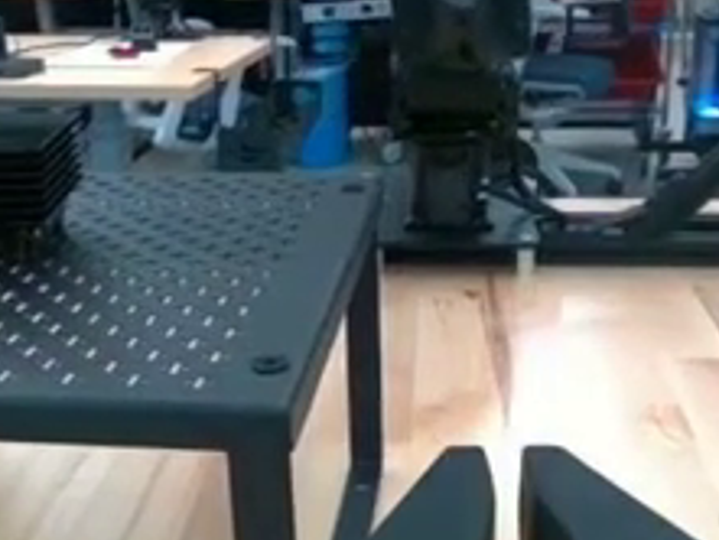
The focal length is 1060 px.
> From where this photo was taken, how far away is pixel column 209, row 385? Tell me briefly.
Close to 25.4 cm.
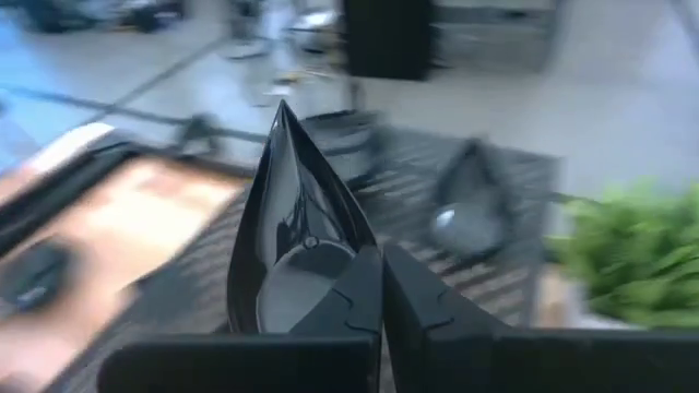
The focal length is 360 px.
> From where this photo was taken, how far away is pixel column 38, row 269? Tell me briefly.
Close to 39.1 cm.
